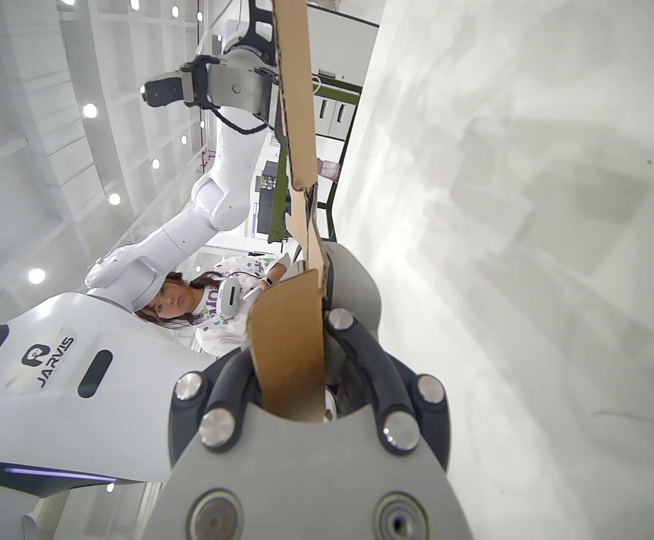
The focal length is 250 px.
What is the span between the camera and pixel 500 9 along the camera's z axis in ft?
0.570

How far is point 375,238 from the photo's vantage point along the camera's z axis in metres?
0.402

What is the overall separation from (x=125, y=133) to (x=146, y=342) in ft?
18.283

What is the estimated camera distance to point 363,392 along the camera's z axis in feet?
0.236

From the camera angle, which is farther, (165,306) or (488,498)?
(165,306)

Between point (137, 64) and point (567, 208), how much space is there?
20.252 feet

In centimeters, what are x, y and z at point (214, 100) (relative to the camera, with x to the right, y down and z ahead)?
(-11.3, -16.3, 24.5)

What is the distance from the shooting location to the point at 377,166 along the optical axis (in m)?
0.414

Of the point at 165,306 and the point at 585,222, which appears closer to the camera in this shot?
the point at 585,222

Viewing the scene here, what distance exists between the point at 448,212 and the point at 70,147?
18.014ft

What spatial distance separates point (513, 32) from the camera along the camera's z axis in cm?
16.2

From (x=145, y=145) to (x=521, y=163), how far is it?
627.7cm

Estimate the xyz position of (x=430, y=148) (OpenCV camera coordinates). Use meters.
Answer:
(0.119, -0.121, 0.265)

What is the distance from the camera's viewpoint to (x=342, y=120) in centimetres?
144.4

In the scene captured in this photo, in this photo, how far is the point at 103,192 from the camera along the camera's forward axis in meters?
4.167

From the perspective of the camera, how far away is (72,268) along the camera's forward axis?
12.497 feet

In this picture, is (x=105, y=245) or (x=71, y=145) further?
(x=105, y=245)

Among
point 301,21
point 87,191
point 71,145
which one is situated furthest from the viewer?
point 87,191

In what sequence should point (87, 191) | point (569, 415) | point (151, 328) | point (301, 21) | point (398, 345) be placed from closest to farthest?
1. point (301, 21)
2. point (569, 415)
3. point (398, 345)
4. point (151, 328)
5. point (87, 191)

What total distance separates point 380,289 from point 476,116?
0.237 metres

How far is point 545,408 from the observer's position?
0.402 ft

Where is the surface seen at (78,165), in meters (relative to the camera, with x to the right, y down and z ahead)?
(-3.991, -1.497, 3.660)

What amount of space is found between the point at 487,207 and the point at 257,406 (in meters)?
0.202
